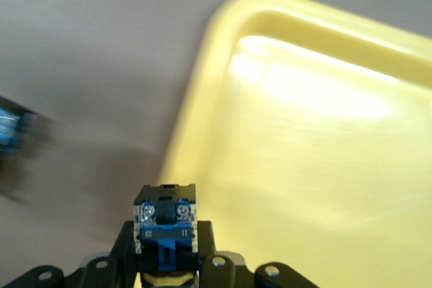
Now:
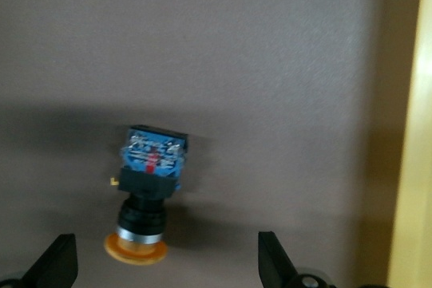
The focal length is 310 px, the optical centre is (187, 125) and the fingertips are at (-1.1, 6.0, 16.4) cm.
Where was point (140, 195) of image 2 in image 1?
out of view
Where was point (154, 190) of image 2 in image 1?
out of view
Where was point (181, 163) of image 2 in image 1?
[12, 132]
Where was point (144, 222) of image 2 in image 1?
out of view
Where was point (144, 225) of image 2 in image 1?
out of view
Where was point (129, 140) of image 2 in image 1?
out of view
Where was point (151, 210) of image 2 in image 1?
out of view
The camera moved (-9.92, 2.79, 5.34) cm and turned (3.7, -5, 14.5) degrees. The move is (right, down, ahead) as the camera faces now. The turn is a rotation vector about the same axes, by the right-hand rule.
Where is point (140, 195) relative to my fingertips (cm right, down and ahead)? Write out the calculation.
Same point in image 1: out of view, so can't triangulate
Estimated depth ≈ 18.1 cm
Right of the camera = (x - centre x) * depth / focal length = (140 - 187) * 18.1 / 310 = -2.7 cm
Down from the camera = (y - centre y) * depth / focal length = (195 - 125) * 18.1 / 310 = 4.1 cm
From the fingertips = (right, down, depth) - fingertips = (-2.7, 4.1, 18.1) - (-1.1, 6.0, 16.4) = (-1.6, -1.9, 1.7) cm
If I closed now, would that point be between the fingertips? no
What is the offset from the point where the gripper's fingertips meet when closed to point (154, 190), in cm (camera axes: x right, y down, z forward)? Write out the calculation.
Same point in image 1: out of view, so can't triangulate
Estimated depth ≈ 18.0 cm
Right of the camera = (x - centre x) * depth / focal length = (154 - 187) * 18.0 / 310 = -1.9 cm
Down from the camera = (y - centre y) * depth / focal length = (190 - 125) * 18.0 / 310 = 3.8 cm
From the fingertips = (right, down, depth) - fingertips = (-1.9, 3.8, 18.0) - (-1.1, 6.0, 16.4) = (-0.8, -2.2, 1.6) cm
If I closed now, would that point be between the fingertips? no
